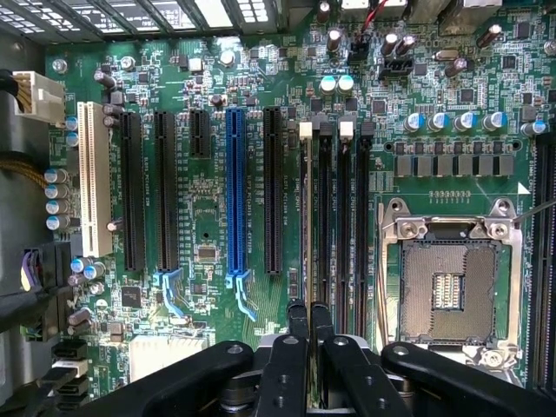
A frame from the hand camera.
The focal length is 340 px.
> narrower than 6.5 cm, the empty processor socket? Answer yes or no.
yes
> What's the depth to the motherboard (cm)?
19.7
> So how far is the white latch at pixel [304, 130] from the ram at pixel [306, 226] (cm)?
5.2
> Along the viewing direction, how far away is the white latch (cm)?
17.1
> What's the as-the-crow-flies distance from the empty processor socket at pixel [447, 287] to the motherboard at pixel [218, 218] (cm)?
13.3
